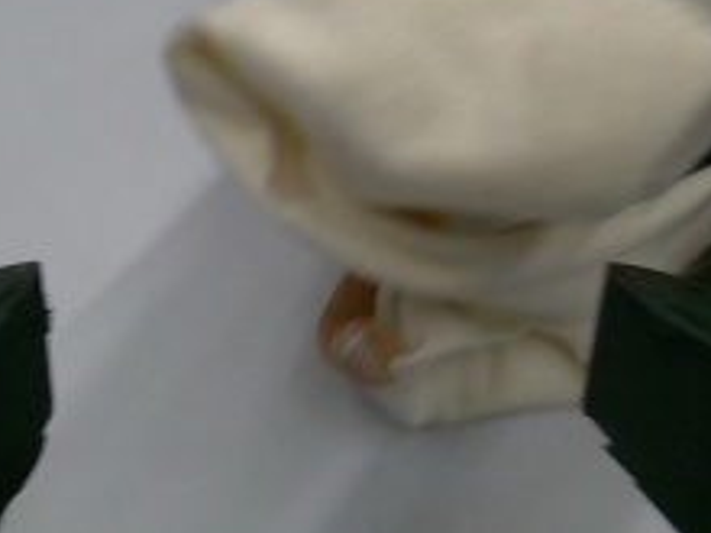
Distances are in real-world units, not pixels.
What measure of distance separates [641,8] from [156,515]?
0.134 metres

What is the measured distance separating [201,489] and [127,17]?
0.574ft

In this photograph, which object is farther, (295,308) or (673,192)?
(295,308)

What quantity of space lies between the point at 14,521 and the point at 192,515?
41 millimetres

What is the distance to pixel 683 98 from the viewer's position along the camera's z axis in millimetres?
117

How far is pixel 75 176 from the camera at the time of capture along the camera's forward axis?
0.205m

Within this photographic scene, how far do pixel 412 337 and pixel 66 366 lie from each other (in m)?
0.087

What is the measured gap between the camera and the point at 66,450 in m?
0.157

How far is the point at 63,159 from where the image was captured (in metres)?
0.209

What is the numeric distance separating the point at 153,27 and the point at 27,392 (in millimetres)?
191

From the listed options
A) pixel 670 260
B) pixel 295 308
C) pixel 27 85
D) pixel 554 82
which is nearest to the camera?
pixel 554 82

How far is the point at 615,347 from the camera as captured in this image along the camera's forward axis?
9.0 centimetres

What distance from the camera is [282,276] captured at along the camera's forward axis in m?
0.187

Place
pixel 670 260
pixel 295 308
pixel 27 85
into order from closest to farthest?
pixel 670 260 < pixel 295 308 < pixel 27 85

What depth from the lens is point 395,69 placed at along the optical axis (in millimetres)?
119

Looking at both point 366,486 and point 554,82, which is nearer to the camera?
point 554,82

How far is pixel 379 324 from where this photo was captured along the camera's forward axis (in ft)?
0.510

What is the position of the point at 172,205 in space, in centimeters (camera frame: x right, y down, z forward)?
(-5.3, -1.8, 19.9)

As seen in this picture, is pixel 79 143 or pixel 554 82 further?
pixel 79 143

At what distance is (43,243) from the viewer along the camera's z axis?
191 millimetres

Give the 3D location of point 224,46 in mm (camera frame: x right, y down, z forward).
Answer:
(-24, -40, 127)

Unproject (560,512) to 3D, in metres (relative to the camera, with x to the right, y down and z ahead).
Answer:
(0.043, 0.053, 0.154)

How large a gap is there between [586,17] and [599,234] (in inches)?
1.52
